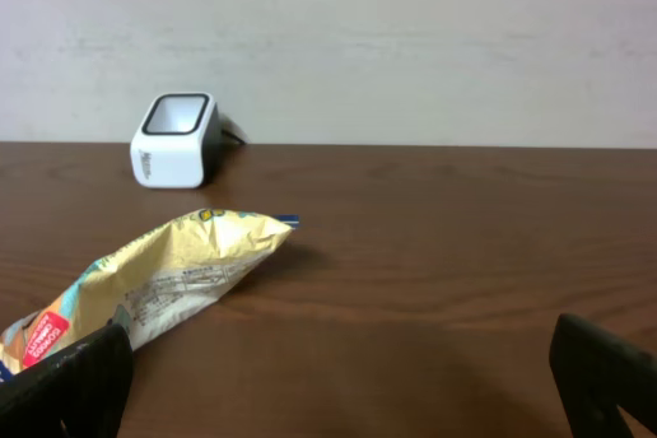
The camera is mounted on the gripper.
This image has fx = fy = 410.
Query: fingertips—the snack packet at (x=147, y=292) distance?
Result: 22.8 cm
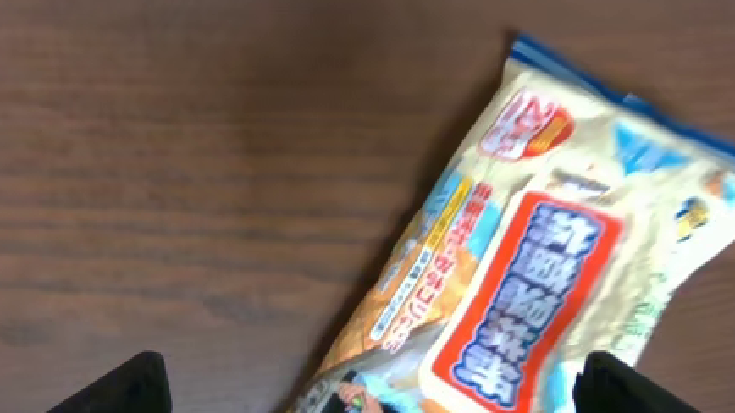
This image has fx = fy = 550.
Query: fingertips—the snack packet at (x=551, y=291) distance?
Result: 12.3 cm
